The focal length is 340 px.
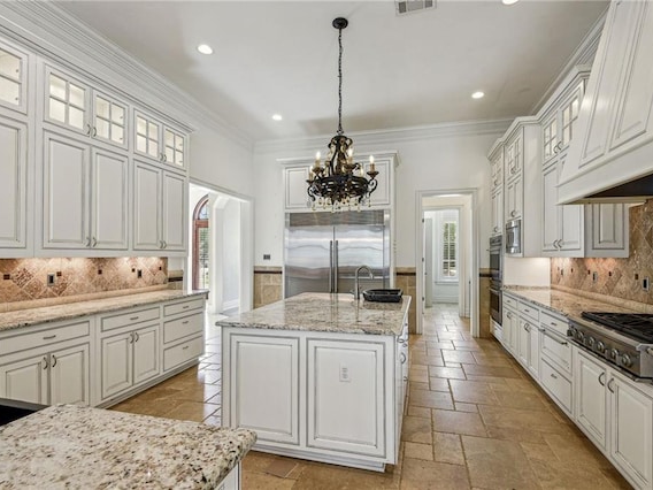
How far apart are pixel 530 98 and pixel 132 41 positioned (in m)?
4.64

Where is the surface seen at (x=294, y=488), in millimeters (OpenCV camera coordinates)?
(-181, 1405, 1979)

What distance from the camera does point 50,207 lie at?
103 inches

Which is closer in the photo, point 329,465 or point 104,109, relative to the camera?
point 329,465

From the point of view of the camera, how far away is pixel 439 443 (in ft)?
7.99

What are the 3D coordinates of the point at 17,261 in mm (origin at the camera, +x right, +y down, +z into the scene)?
(-2441, 131, 2734)

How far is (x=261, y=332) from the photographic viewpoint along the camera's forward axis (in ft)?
7.48

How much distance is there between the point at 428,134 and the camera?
5490 mm

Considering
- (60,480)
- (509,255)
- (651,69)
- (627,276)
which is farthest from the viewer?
(509,255)

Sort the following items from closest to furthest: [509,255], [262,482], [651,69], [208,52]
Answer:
[651,69] → [262,482] → [208,52] → [509,255]

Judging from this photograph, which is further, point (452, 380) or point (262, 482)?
point (452, 380)

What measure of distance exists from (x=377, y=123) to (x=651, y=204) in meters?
3.60

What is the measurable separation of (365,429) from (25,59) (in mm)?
3453

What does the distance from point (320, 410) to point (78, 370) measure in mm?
1926

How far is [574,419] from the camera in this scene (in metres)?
2.52

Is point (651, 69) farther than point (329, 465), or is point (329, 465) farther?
point (329, 465)

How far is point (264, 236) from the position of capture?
629 cm

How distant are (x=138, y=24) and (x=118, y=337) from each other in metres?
2.75

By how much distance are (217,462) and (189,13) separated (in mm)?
3367

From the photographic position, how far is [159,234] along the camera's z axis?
3689mm

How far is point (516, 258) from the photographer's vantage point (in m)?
4.33

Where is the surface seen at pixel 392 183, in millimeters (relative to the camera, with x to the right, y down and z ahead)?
(999, -928, 5138)

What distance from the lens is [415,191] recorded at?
18.3ft
